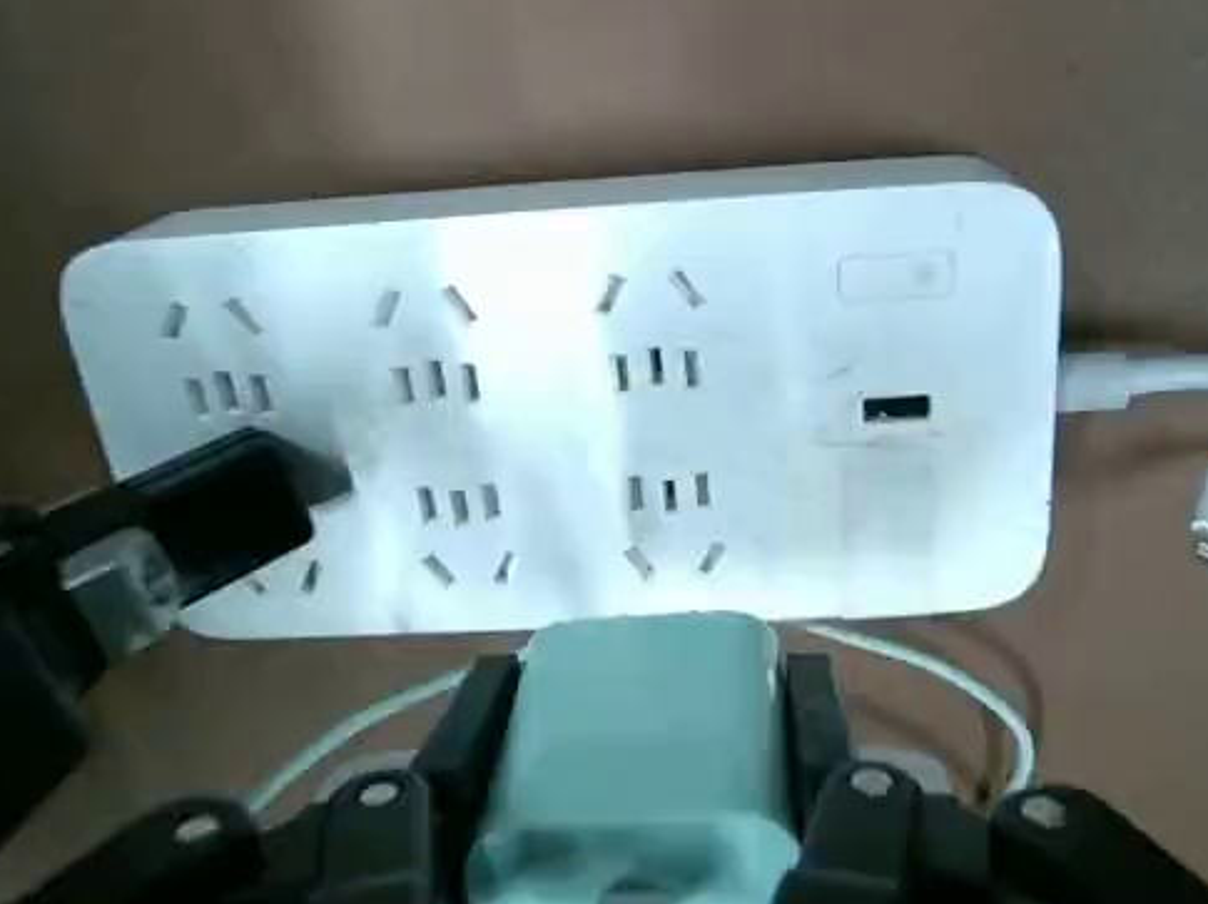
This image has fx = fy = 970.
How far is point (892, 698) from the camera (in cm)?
23.5
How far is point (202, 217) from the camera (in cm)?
18.9
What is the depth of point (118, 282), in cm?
17.6
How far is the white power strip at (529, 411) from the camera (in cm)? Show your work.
Actual size ≈ 18.2 cm
Edge pixels: (104, 439), (1056, 377)
Apparent size = √((1056 − 104)² + (439 − 377)²) = 954 px
Distance = focal length × actual size ÷ apparent size = 970 × 18.2 ÷ 954 = 18.5 cm
